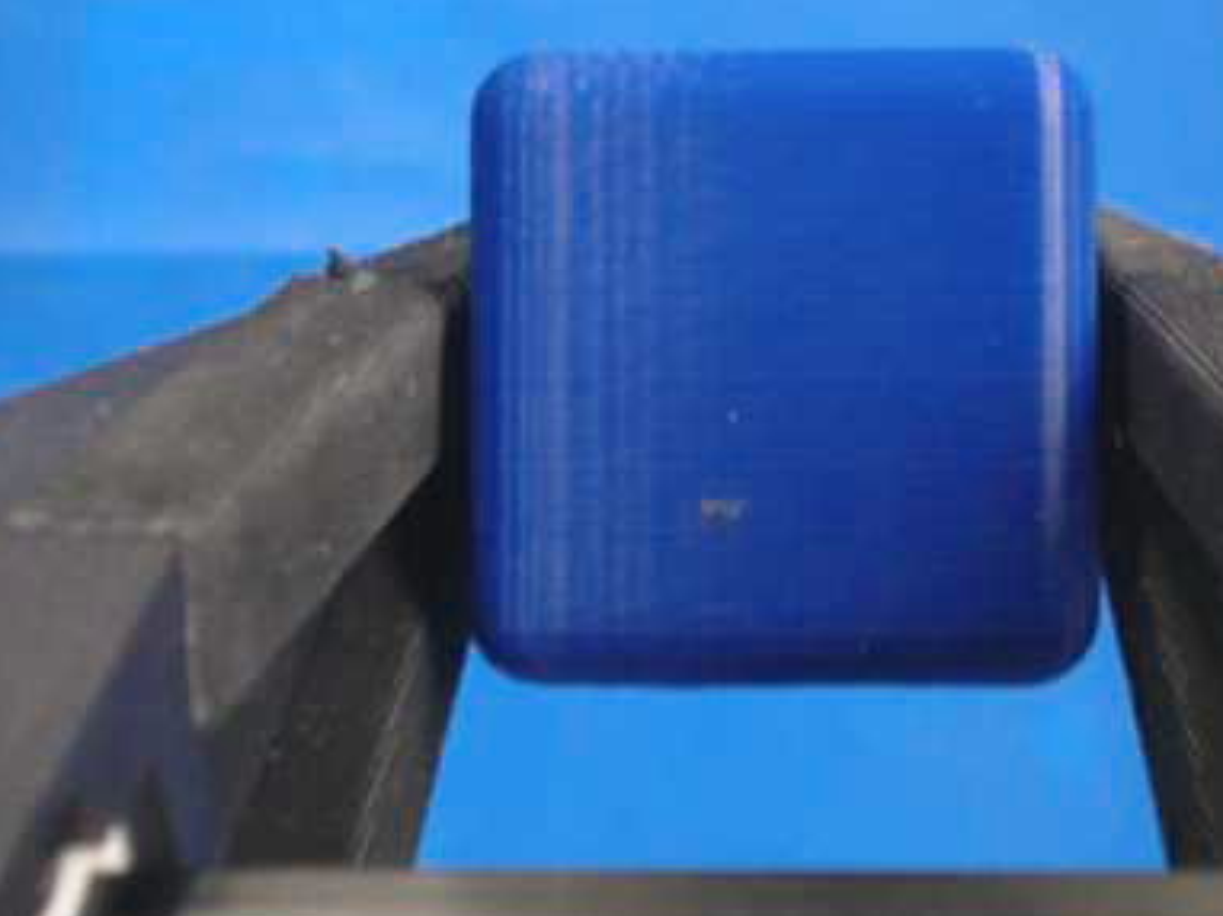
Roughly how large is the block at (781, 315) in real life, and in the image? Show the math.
True size ~ 4.2 cm
Edges: (779, 56), (785, 680)
Size in the image = sqrt((785 - 779)**2 + (680 - 56)**2) = 624 px
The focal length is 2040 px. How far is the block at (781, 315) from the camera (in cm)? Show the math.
Distance = focal length * true size / size in the image = 2040 * 4.2 / 624 = 13.7 cm
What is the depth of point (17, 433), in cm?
10.6
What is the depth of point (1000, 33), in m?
0.404
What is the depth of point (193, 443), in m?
0.106
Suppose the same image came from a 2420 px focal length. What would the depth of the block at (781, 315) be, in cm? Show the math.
Distance = focal length * true size / size in the image = 2420 * 4.2 / 624 = 16.3 cm
